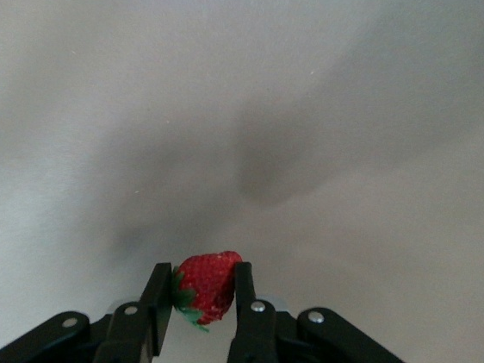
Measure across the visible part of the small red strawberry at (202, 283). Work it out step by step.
Real size ≈ 3.1 cm
Opposite edges: (194, 324), (209, 253)
Size in pixels = √((209 − 194)² + (324 − 253)²) = 73 px
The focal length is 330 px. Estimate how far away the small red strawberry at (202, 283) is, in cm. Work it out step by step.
Depth = focal length × real size ÷ size in pixels = 330 × 3.1 ÷ 73 = 14.0 cm
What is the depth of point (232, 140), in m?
0.216
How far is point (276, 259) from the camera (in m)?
0.242
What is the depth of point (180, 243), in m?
0.243
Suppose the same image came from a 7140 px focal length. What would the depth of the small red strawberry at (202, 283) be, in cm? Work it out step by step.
Depth = focal length × real size ÷ size in pixels = 7140 × 3.1 ÷ 73 = 303.2 cm
